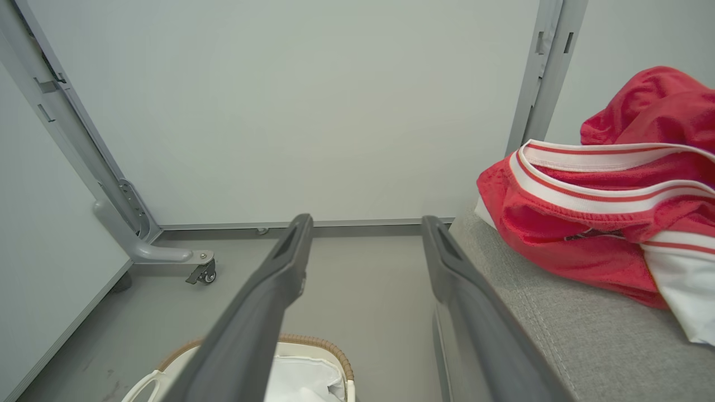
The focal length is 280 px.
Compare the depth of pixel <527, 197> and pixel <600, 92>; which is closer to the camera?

pixel <527, 197>

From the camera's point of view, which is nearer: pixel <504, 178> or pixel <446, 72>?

pixel <504, 178>

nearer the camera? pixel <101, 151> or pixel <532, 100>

pixel <532, 100>

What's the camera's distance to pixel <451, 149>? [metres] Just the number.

0.633

